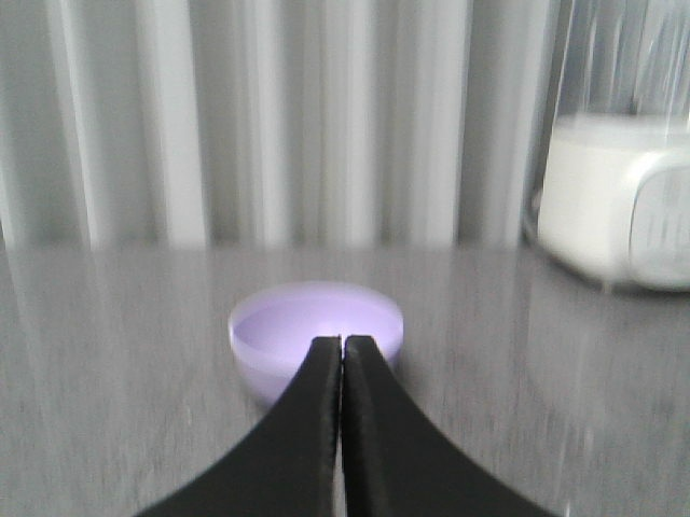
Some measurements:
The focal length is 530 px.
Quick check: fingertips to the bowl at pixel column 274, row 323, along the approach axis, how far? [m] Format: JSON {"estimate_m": 0.298}
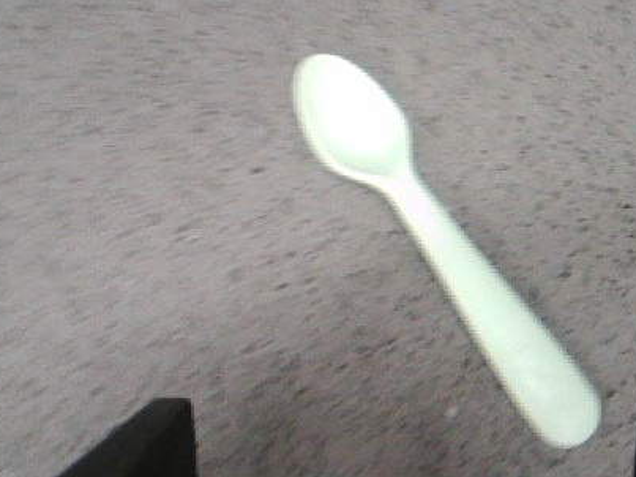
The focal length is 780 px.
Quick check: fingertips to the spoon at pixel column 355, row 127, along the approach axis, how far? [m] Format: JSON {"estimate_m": 0.171}
